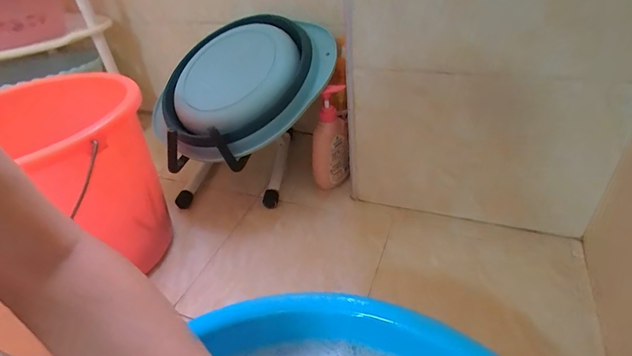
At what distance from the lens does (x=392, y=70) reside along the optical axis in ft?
1.954

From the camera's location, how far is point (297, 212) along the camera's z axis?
0.771 metres

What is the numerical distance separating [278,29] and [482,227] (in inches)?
22.13

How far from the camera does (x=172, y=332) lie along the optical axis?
10.79 inches

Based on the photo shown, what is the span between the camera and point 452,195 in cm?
70.5

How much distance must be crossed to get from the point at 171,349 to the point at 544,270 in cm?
59.0

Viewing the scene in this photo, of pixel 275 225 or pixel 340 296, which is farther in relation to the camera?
pixel 275 225

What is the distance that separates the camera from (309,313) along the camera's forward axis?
0.396 meters

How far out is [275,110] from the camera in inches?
27.29

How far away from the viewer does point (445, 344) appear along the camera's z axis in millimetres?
355

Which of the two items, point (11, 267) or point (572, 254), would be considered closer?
point (11, 267)

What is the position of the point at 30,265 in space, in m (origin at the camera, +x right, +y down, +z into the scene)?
(-0.191, 0.058, 0.247)

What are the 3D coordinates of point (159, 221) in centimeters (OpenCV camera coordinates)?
(-28.4, 8.0, 66.7)

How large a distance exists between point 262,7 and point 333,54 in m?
0.291

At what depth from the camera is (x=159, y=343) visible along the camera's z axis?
26.5cm

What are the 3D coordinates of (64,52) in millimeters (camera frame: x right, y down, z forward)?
(-752, -376, 1100)

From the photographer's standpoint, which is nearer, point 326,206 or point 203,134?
point 203,134

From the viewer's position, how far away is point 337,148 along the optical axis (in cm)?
76.3

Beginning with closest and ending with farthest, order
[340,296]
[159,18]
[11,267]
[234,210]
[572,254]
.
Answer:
[11,267]
[340,296]
[572,254]
[234,210]
[159,18]

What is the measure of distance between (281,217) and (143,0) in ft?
2.252

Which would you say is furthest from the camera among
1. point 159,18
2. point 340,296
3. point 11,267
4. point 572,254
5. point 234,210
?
point 159,18

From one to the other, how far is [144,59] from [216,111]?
48.3 centimetres

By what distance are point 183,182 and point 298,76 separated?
1.247ft
